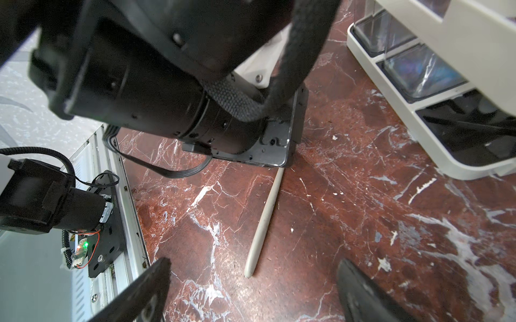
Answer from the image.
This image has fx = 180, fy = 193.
- sideways alignment to the toothbrush at 263,220 (centimetres; positive means right): 1.3
